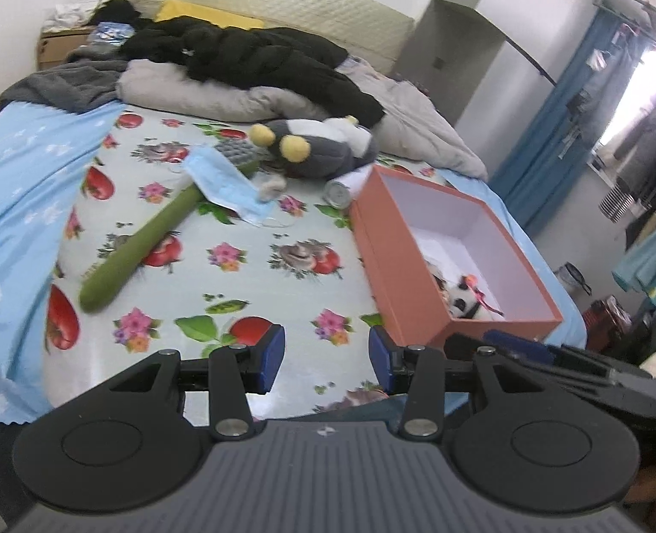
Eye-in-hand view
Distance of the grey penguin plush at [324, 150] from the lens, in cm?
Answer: 59.7cm.
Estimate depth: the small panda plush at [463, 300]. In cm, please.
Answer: 49.1cm.
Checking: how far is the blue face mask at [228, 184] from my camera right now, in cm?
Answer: 53.8cm.
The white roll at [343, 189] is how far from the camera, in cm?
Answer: 61.8cm.
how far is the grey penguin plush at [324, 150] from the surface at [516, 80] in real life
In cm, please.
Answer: 212.4cm.
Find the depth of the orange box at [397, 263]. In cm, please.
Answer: 46.2cm.
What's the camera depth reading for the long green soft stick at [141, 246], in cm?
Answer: 37.5cm.
